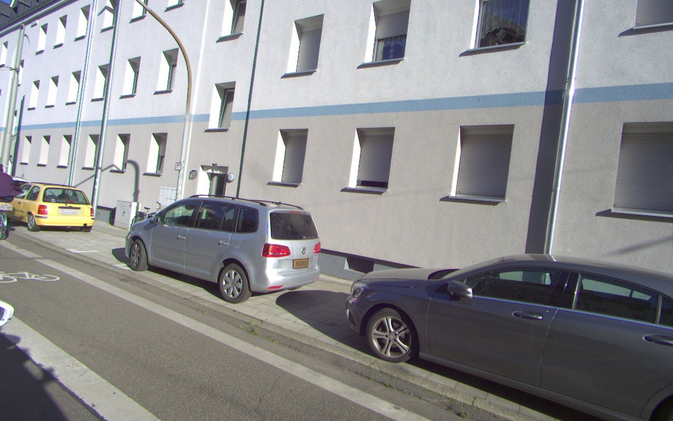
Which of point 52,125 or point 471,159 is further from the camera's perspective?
point 52,125

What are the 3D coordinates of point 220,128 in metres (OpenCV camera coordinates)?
(-4.07, -3.04, 11.96)

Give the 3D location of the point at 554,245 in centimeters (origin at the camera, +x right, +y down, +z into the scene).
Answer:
(392, 44, 625)

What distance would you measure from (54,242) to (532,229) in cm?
1148

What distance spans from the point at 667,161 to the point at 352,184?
5.97 metres

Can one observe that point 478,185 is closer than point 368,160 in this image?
Yes

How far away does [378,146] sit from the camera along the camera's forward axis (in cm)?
868

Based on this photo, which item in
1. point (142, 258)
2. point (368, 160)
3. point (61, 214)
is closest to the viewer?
point (142, 258)

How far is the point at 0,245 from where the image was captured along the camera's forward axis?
26.6ft

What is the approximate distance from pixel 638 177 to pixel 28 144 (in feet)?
89.5

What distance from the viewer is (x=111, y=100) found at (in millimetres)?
14998

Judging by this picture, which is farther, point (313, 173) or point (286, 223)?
point (313, 173)

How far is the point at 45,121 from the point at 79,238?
13.0 meters

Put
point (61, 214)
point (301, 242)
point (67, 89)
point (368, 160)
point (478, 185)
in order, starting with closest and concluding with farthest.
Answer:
point (301, 242) → point (478, 185) → point (368, 160) → point (61, 214) → point (67, 89)

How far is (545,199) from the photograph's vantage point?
644cm

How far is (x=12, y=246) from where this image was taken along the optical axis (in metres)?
8.26

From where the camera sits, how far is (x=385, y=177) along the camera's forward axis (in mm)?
8531

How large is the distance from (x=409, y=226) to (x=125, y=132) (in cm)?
1272

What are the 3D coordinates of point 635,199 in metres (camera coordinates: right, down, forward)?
(5.22, -0.34, 6.08)

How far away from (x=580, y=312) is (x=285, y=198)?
7580 millimetres

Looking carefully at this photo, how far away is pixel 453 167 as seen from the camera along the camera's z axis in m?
7.38

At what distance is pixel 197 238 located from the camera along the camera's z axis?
6.03 metres

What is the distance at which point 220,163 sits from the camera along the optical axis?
36.8 ft
